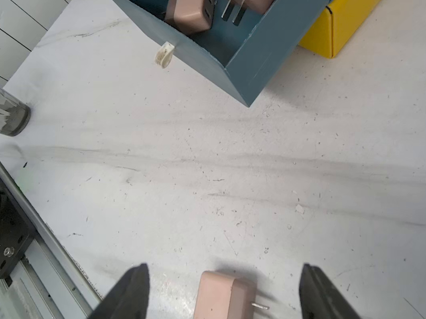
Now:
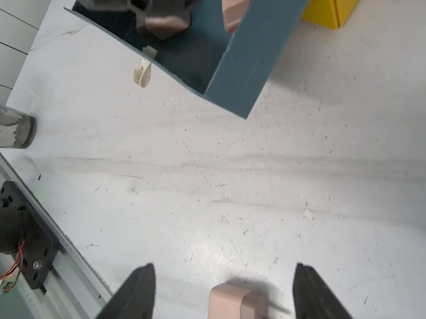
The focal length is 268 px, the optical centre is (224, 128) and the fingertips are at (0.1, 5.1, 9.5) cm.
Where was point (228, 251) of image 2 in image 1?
[220, 241]
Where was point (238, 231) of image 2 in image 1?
[232, 222]
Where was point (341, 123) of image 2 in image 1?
[333, 132]
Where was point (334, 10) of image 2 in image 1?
[330, 41]
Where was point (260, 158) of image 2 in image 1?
[258, 158]
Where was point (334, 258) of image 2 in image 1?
[322, 249]
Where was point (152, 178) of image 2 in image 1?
[150, 170]
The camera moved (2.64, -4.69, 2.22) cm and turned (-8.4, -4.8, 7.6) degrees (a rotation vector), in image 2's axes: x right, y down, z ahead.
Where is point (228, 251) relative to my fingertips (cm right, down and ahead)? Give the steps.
Match in image 1: (220, 241)
Lens distortion: small
Corrected for the turn = (220, 241) rotated by (8.4, 4.8, -7.6) degrees = (254, 196)
Disparity in y = 196 - 251 = -55 px
Pixels from centre = 196 - 128 = 68 px
Depth = (focal length * move down - pixels from centre * move ahead) / disparity = (268 * (-4.69) - 68 * 2.22) / (-55) = (-1256.92 - 150.96) / (-55) = -1407.88 / (-55) = 25.6 cm
Right of the camera ≈ 0.5 cm
Down from the camera ≈ 11.0 cm
From the fingertips = (right, down, depth) - fingertips = (0.5, 11.0, 25.6) - (0.1, 5.1, 9.5) = (0.4, 5.9, 16.1) cm
Between the fingers? no
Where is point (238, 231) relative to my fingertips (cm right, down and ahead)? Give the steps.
Match in image 1: (232, 222)
Lens distortion: small
Corrected for the turn = (232, 222) rotated by (8.4, 4.8, -7.6) degrees = (263, 177)
Disparity in y = 177 - 231 = -54 px
Pixels from centre = 177 - 128 = 49 px
Depth = (focal length * move down - pixels from centre * move ahead) / disparity = (268 * (-4.69) - 49 * 2.22) / (-54) = (-1256.92 - 108.78) / (-54) = -1365.7 / (-54) = 25.3 cm
Right of the camera ≈ 1.4 cm
Down from the camera ≈ 9.1 cm
From the fingertips = (right, down, depth) - fingertips = (1.4, 9.1, 25.3) - (0.1, 5.1, 9.5) = (1.3, 4.0, 15.8) cm
Between the fingers? no
